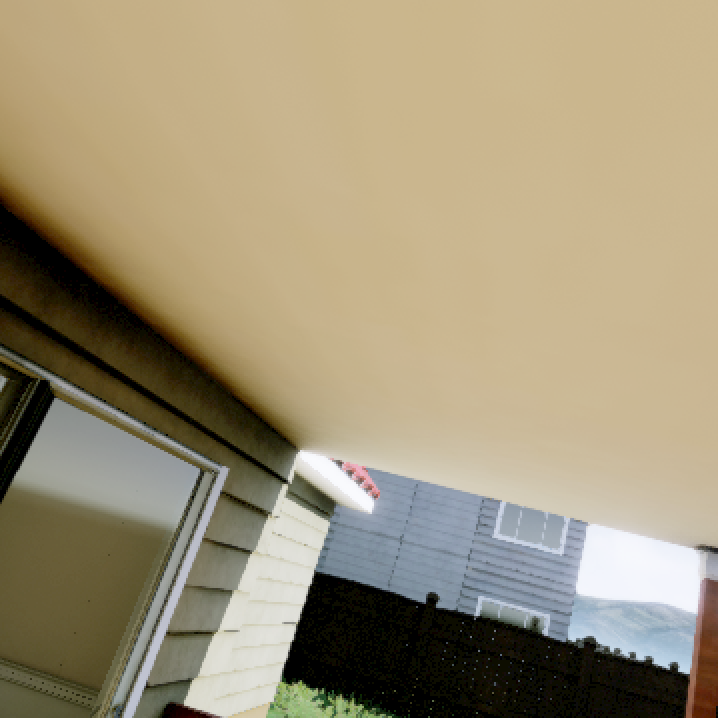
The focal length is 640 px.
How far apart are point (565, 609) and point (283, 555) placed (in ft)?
38.6

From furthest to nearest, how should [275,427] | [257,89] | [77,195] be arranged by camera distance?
[275,427]
[77,195]
[257,89]

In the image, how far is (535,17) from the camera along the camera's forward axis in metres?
0.82

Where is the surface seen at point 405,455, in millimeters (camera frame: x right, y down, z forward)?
(296, 568, 3780)

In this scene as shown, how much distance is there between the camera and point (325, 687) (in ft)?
39.9

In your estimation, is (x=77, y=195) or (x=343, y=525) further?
(x=343, y=525)

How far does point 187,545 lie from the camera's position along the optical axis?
352 centimetres

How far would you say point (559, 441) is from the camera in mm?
2572

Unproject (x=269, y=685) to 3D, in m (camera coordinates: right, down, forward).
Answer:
(-1.10, 4.24, 8.60)

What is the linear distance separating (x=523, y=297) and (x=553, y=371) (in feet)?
1.50

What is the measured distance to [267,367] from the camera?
2871 millimetres

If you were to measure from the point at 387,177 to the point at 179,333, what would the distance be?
1.73 m

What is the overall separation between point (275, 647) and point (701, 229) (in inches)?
337

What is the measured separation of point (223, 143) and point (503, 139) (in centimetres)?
60

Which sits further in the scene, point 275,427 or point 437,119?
point 275,427

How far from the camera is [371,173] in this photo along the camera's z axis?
4.18 ft

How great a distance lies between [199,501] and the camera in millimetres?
3545

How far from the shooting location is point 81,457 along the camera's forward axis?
5.02 m

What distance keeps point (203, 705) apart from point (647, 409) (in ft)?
11.4

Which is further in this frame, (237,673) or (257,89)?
(237,673)

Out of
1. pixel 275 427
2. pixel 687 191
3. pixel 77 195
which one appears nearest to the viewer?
pixel 687 191

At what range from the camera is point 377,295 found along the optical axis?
5.92 ft

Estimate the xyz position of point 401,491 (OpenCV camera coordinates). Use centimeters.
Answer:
(137, 392, 1901)
